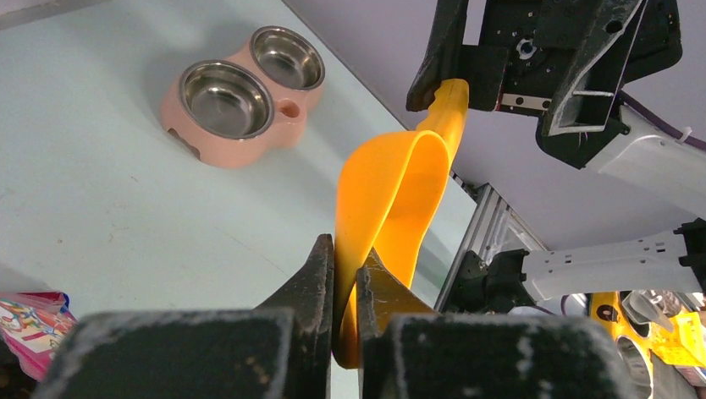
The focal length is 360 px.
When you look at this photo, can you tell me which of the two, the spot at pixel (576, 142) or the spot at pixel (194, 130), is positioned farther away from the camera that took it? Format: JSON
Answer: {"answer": "spot at pixel (194, 130)"}
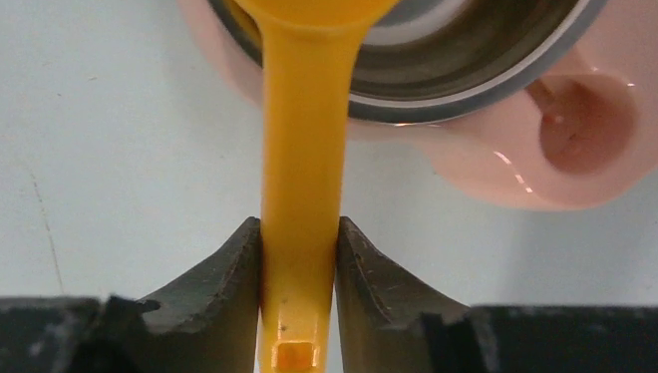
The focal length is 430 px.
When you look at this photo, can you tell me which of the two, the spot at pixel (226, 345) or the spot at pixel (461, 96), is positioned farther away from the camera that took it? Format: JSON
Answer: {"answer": "spot at pixel (461, 96)"}
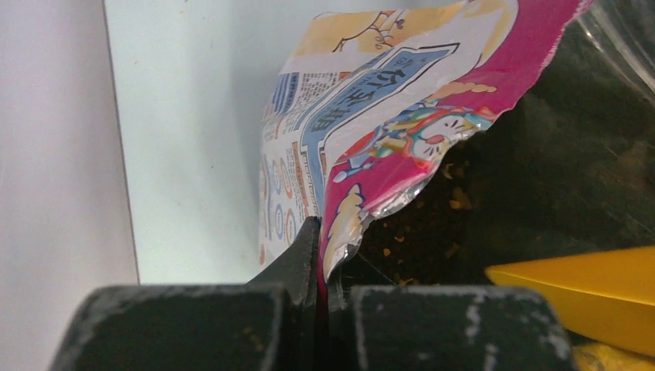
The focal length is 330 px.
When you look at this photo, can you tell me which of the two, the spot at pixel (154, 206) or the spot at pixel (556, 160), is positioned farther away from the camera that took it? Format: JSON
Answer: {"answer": "spot at pixel (154, 206)"}
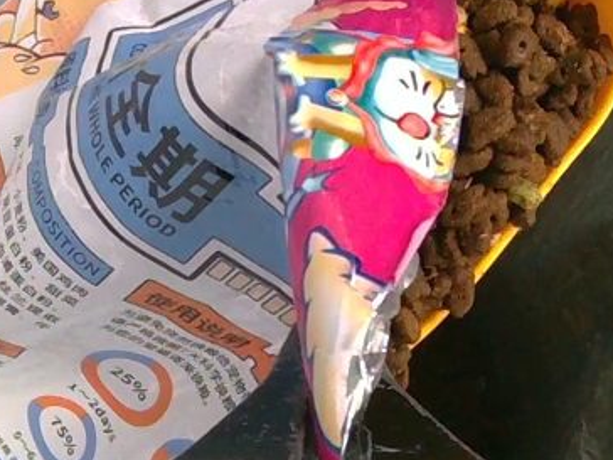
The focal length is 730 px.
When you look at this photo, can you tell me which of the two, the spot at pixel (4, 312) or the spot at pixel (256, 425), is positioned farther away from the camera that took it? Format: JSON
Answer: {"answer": "spot at pixel (4, 312)"}
